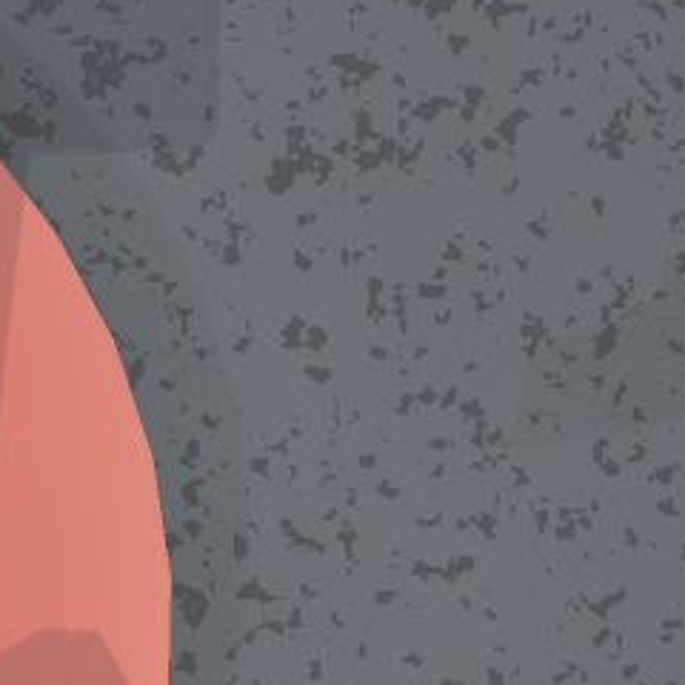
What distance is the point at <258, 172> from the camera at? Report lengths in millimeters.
261 millimeters
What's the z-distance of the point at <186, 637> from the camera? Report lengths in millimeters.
246 millimeters
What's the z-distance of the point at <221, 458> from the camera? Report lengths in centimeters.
25.2 centimeters
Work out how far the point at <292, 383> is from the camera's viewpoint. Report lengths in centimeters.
25.8 centimeters
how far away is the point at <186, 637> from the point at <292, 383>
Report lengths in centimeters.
5.6 centimeters
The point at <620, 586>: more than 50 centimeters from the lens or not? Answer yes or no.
no
